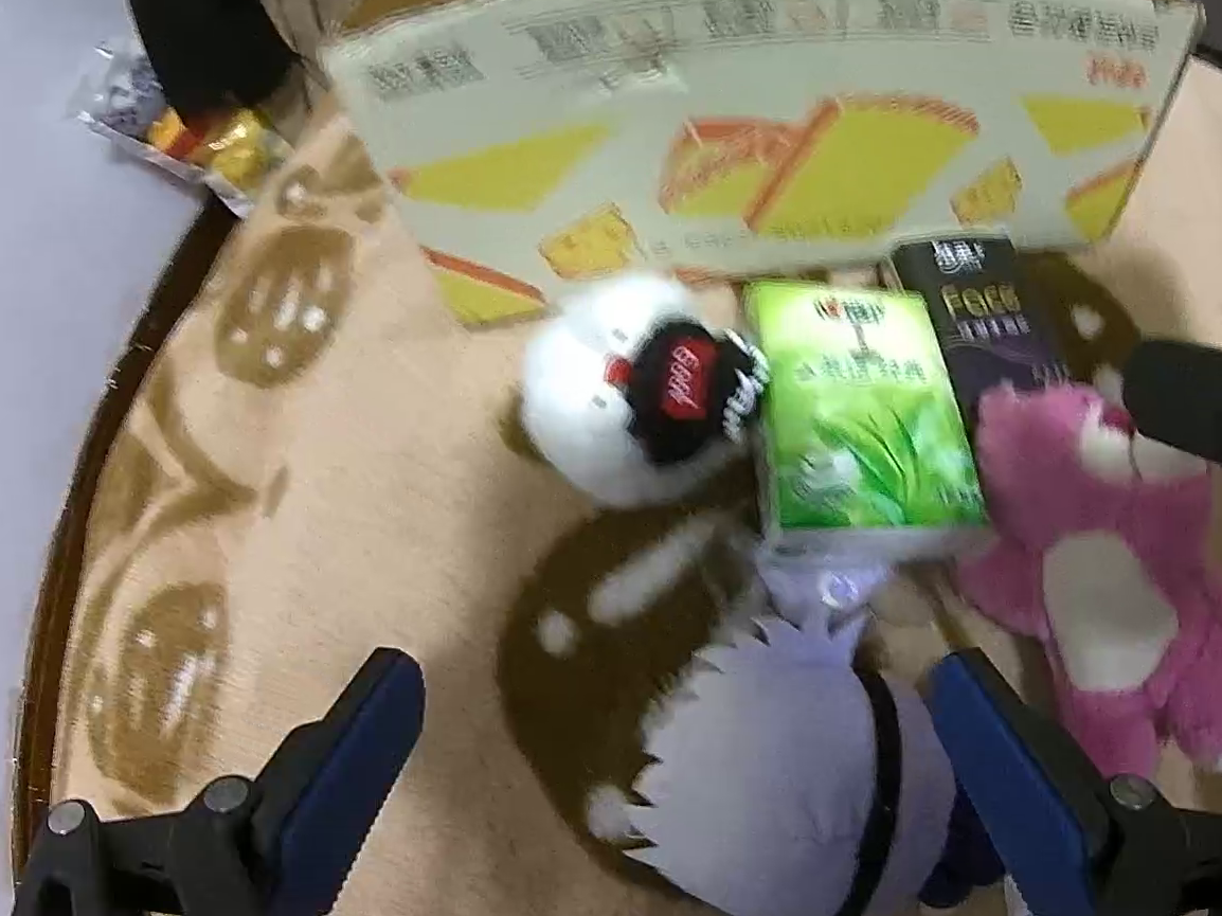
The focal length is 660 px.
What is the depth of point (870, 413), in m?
0.15
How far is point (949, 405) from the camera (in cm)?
15.7
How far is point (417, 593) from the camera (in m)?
0.18
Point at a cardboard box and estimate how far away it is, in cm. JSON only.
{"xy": [720, 63], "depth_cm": 13.3}
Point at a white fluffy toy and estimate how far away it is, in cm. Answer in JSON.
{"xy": [638, 401], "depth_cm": 15.8}
